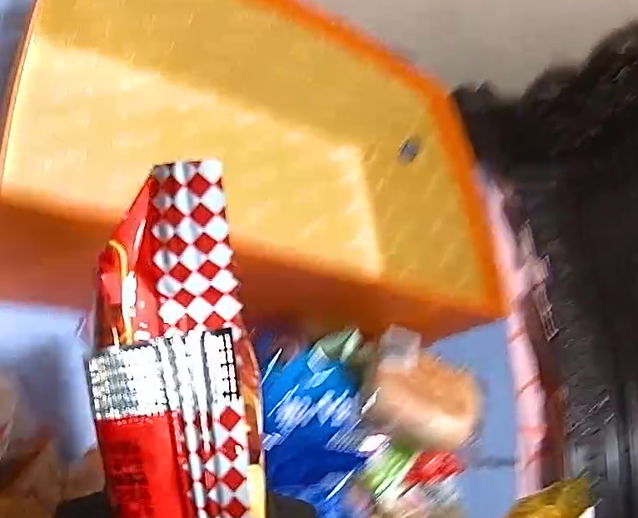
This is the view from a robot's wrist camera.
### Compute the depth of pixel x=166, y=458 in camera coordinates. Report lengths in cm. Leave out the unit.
7.0

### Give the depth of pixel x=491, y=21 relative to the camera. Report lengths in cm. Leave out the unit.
54.9

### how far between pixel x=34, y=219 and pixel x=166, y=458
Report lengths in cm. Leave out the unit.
12.5

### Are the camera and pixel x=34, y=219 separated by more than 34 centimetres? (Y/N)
N

